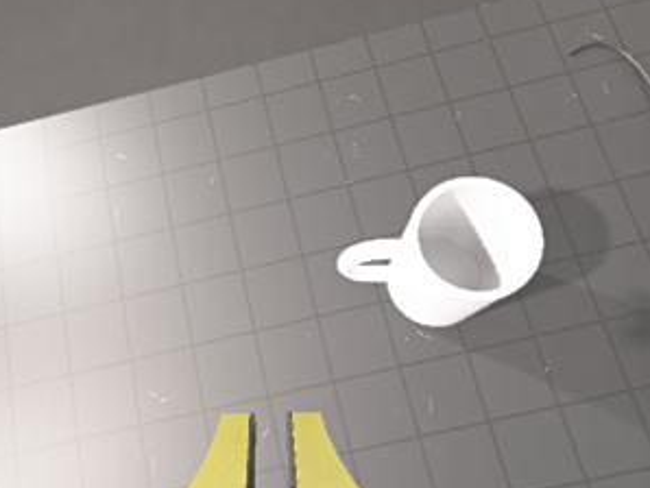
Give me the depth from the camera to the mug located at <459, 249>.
0.392 m
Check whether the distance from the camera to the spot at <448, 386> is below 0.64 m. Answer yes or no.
yes
